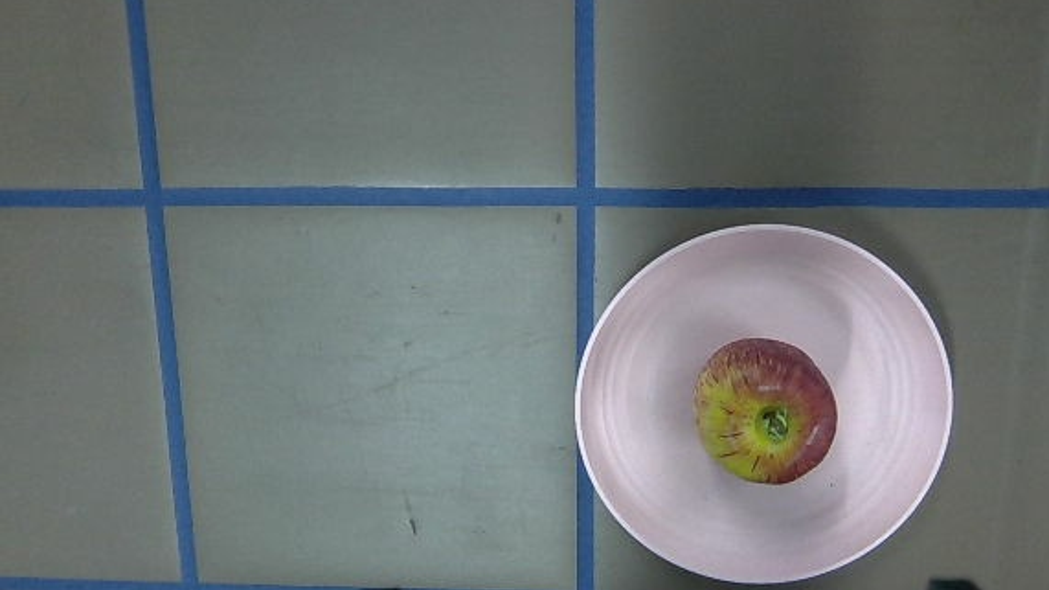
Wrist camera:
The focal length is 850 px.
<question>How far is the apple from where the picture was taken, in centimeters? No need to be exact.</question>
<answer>roughly 41 cm</answer>
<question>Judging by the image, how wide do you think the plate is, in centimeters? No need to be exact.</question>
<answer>roughly 20 cm</answer>
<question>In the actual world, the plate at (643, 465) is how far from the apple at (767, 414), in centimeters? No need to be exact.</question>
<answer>roughly 10 cm</answer>
